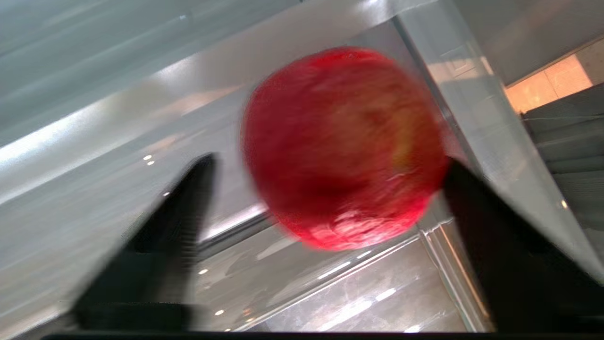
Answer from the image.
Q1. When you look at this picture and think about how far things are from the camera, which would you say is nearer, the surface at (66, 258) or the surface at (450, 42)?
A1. the surface at (450, 42)

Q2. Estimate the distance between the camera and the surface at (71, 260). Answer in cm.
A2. 17.2 centimetres

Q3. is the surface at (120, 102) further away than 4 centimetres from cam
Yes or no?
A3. yes

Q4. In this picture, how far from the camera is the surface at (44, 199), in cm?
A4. 16.5 centimetres

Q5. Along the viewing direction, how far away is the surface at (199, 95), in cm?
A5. 11.1 centimetres

